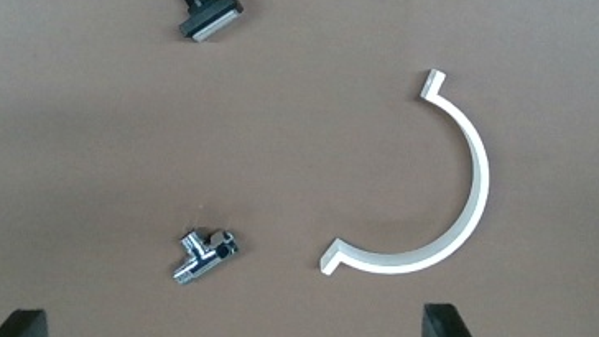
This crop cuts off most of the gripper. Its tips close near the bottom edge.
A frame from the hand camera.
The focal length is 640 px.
Along the line the hand is pointing, how far ahead of the fingertips does the white C-shaped strip lie? A rough figure will do. Reply in plain English.
=> Around 36 centimeters forward.
Relative to the gripper, is the white C-shaped strip on the left? True or false?
=> False.
